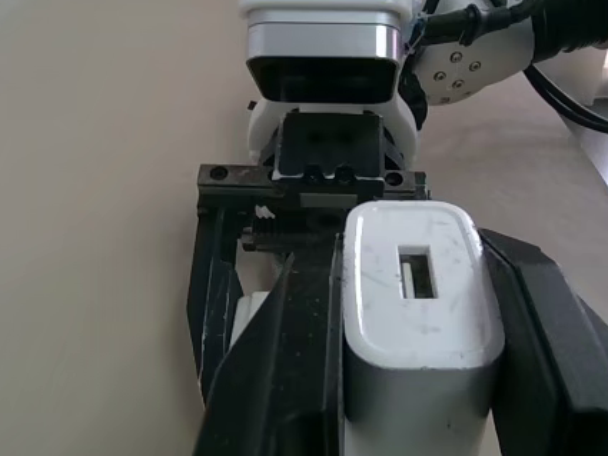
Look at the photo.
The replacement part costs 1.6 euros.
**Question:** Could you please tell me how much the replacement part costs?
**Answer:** The replacement part costs 1.6 euros.

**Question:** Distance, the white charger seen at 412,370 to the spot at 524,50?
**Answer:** 235mm

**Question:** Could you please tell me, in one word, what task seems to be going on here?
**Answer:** Grasping

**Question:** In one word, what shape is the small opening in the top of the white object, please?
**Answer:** Rectangular

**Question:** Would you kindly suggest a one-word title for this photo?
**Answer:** Robotics

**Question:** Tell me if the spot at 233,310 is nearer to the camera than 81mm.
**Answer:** no

